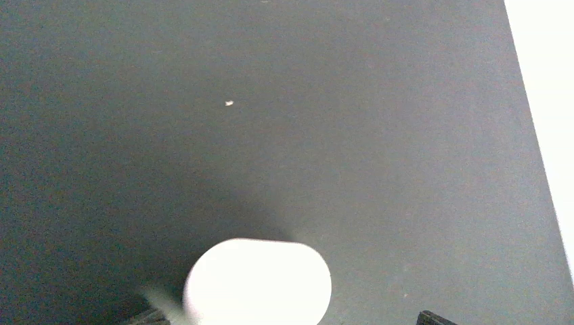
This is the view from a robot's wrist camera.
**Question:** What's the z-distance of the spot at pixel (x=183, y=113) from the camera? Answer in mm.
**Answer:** 127 millimeters

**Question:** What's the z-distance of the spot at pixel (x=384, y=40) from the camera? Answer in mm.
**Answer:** 241 millimeters

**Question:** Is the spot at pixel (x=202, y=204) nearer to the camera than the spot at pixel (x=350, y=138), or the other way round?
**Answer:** The spot at pixel (x=202, y=204)

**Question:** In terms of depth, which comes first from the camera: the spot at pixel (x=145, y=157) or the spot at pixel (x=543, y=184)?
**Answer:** The spot at pixel (x=145, y=157)

